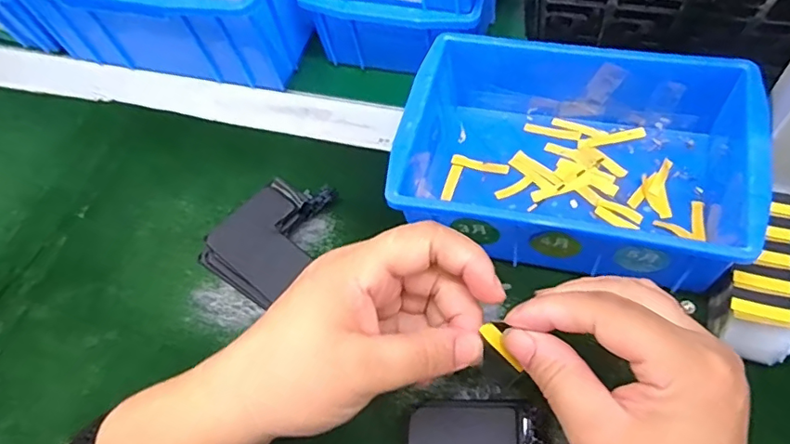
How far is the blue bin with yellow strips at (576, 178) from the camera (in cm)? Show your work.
Opposite edges: (391, 146), (772, 180)
Actual span ~ 23.5 cm
Apparent span = sqrt((772 - 391)**2 + (180 - 146)**2) = 383 px
Focal length ~ 540 px
Distance from the camera = focal length * actual span / apparent span = 540 * 23.5 / 383 = 33.1 cm
